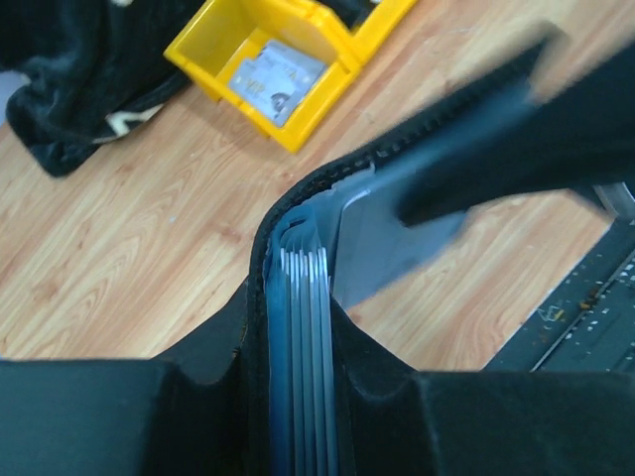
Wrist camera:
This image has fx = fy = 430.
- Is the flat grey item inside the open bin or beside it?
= Inside
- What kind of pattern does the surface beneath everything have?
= Wood grain
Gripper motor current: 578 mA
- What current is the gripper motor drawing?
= The gripper motor is drawing 578 mA.
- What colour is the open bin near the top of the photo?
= The bin is yellow.
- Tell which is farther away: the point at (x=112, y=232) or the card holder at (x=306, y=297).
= point at (x=112, y=232)
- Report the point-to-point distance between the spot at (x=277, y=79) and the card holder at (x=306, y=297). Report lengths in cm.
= 45.9
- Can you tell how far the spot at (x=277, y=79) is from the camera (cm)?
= 50.0
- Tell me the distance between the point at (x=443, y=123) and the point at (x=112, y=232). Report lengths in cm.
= 51.6
